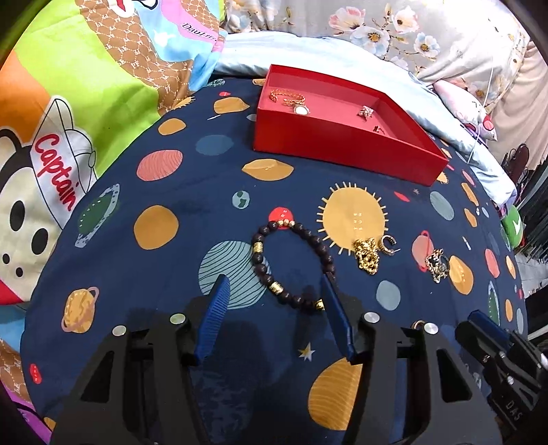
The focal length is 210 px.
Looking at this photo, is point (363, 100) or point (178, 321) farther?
point (363, 100)

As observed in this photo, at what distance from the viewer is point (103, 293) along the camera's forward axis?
0.340ft

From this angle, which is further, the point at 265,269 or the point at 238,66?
the point at 238,66

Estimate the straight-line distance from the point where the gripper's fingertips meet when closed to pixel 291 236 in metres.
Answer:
0.038

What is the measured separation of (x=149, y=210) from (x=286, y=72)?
0.345 m

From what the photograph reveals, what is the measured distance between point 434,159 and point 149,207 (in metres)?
0.303

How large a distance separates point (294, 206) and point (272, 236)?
35 millimetres

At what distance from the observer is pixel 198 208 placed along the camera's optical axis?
157 mm

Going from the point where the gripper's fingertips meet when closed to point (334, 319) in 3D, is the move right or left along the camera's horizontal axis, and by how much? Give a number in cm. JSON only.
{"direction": "right", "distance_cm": 2.9}

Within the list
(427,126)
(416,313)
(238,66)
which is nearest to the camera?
(416,313)

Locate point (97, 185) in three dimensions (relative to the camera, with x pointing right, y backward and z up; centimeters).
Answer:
(-18.0, -15.6, 3.7)

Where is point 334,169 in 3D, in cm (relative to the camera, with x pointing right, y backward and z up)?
(6.2, -20.9, 5.5)

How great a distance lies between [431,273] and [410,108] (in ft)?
1.405

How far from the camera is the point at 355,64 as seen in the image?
601 mm

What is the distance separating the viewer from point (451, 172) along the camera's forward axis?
290mm

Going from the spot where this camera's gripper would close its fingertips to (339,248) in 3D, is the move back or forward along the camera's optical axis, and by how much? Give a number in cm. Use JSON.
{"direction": "forward", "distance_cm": 2.7}

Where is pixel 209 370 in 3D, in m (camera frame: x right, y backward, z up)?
(-0.037, -0.094, -0.084)

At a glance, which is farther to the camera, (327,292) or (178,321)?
(327,292)

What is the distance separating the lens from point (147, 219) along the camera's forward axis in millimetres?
143

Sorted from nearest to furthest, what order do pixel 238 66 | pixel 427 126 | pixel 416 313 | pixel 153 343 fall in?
pixel 153 343, pixel 416 313, pixel 238 66, pixel 427 126

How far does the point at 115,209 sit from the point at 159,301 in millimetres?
94

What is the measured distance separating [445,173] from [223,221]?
14.91 inches

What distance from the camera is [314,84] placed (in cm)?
33.8

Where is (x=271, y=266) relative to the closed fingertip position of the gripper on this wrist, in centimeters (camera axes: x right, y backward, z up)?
(-0.2, -0.9, 0.5)

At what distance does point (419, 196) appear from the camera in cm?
21.6

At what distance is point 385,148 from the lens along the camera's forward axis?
0.626ft

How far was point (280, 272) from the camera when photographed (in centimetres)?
13.8
